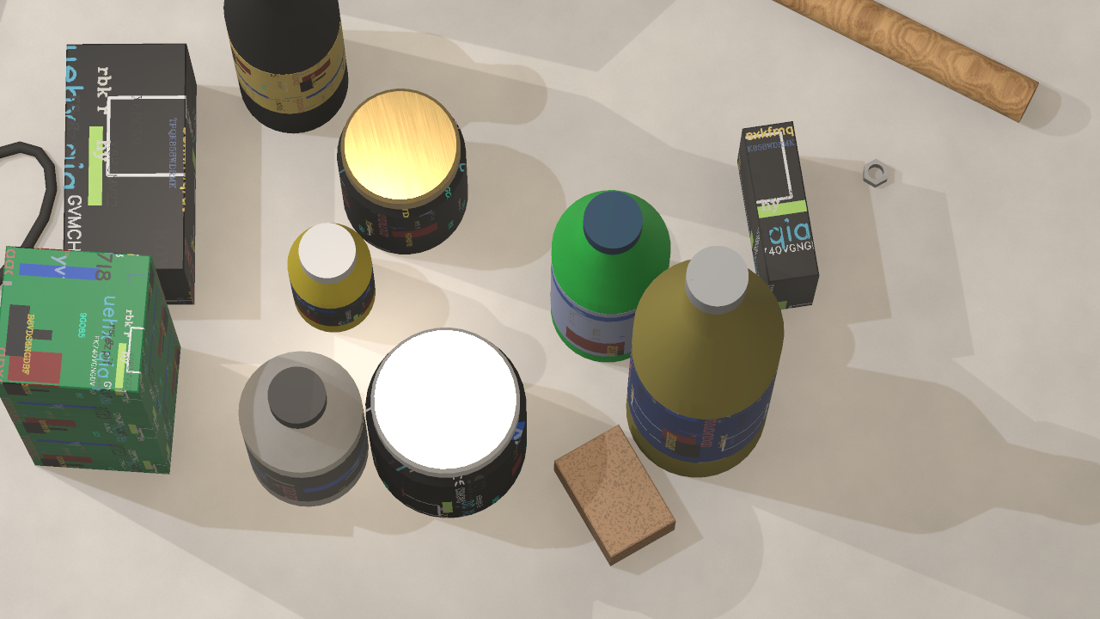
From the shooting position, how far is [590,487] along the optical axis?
2517 millimetres

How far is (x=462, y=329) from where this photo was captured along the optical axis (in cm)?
245.2

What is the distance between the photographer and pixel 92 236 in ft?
8.184

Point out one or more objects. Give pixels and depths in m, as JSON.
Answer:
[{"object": "bottle", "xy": [703, 364], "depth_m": 2.339}, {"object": "box", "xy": [132, 157], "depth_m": 2.505}]

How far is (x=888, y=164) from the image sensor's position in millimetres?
2588

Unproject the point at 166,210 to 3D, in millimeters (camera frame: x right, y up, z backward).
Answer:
(-203, 52, -2498)

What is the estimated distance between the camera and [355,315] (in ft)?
8.337

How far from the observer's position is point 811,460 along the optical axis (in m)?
2.549

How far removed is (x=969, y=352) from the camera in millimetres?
2564

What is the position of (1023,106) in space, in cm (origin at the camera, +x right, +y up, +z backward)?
(25.8, 11.1, -257.1)

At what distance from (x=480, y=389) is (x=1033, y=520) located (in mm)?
320

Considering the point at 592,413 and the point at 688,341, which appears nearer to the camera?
the point at 688,341

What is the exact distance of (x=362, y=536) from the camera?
2.539m

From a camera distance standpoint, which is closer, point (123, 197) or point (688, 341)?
point (688, 341)

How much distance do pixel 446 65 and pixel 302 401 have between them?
0.265 m

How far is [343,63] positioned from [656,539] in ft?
1.005

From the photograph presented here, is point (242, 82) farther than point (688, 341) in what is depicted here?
Yes

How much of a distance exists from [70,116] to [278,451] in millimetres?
220
